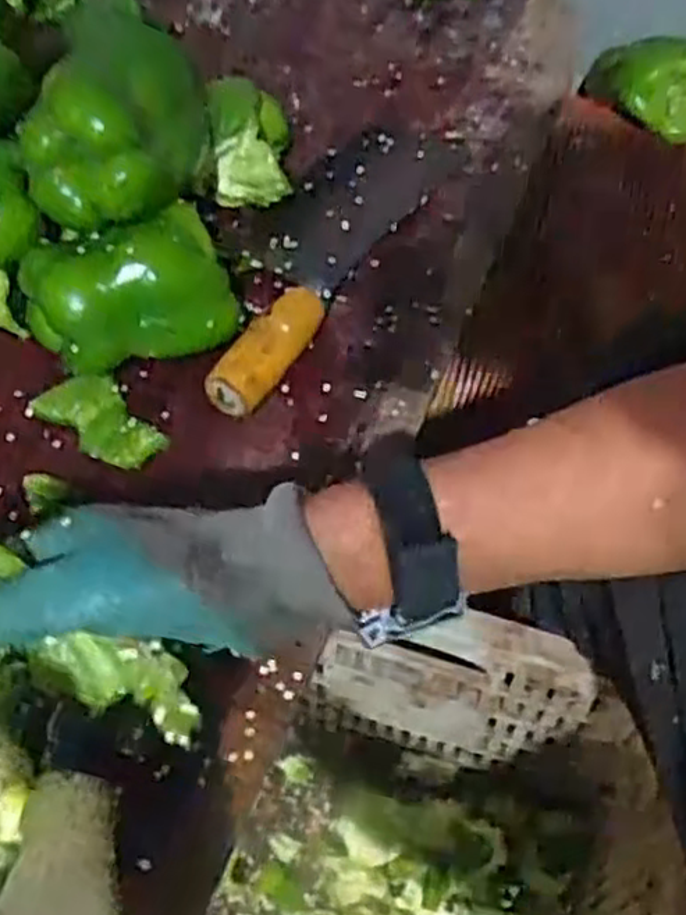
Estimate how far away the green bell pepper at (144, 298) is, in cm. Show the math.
Opposite edges: (29, 329), (225, 267)
Physical size across the line of sight ≈ 11.1 cm
Size in pixels = √((225 - 29)² + (329 - 267)²) = 206 px
Focal length ≈ 940 px
Distance from the camera = focal length × physical size / size in pixels = 940 × 11.1 / 206 = 50.7 cm
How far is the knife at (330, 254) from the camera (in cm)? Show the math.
Opposite edges: (443, 136), (212, 407)
Physical size across the line of sight ≈ 21.4 cm
Size in pixels = √((443 - 212)² + (407 - 136)²) = 356 px
Distance from the camera = focal length × physical size / size in pixels = 940 × 21.4 / 356 = 56.5 cm
